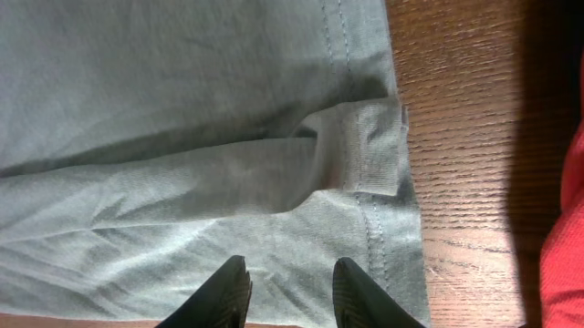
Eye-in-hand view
From the camera's viewpoint, the farther of point [516, 296] and point [504, 145] is point [516, 296].
Along the camera's viewing axis, point [416, 149] is 12 centimetres out.
Taking depth into account, point [416, 149] and point [385, 268] are 5 centimetres apart.
Along the camera's viewing axis, point [464, 214] is 12 centimetres out.
The distance from the camera to point [385, 268] comes out to 13 centimetres.
Point [25, 76] lies at roughly 14 centimetres from the camera.
